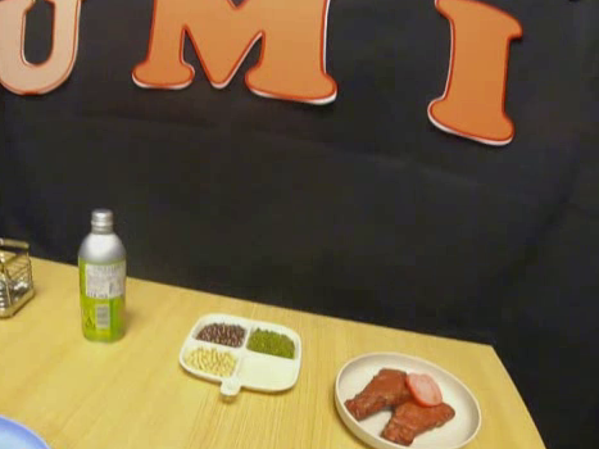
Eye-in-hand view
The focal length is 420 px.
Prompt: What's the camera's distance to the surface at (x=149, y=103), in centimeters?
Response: Its depth is about 73.9 cm.

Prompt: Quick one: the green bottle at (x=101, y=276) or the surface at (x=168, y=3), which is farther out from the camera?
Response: Probably the surface at (x=168, y=3).

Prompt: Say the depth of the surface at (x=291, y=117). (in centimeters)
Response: Somewhere near 71.9 cm.

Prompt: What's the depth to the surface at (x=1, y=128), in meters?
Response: Estimated at 0.809 m.

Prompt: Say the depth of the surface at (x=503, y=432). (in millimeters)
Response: Around 461 mm.

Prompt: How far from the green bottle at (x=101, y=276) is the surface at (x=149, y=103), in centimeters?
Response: Close to 42.9 cm.

